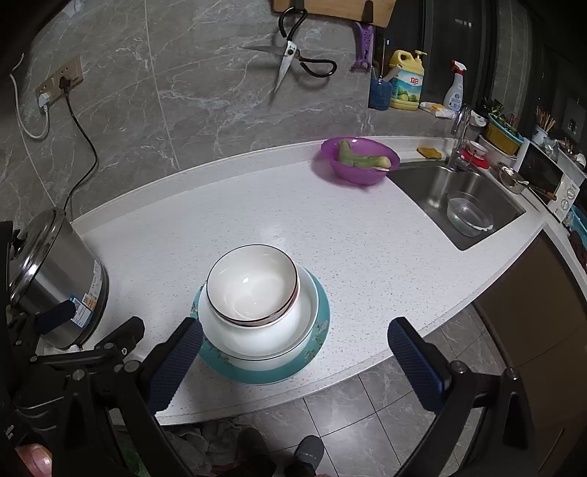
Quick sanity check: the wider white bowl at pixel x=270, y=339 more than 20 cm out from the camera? Yes
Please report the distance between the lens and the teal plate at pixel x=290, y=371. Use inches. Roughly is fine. Approximately 10 in
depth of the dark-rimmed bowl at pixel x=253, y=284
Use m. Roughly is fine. Approximately 0.33 m
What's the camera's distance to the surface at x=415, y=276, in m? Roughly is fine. Approximately 0.40 m
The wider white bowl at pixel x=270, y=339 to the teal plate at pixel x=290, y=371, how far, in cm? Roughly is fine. Approximately 6 cm
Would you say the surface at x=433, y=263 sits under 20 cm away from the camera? No
